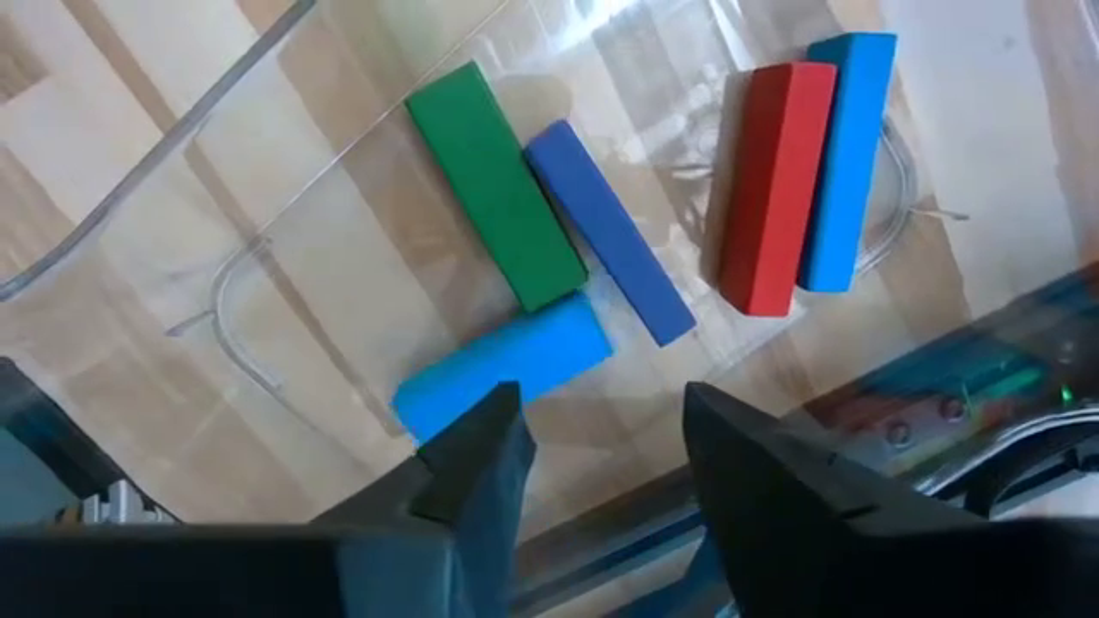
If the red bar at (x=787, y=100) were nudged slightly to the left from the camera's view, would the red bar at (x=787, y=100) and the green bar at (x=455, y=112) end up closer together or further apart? closer together
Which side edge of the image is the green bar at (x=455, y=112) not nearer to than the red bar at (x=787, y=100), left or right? right
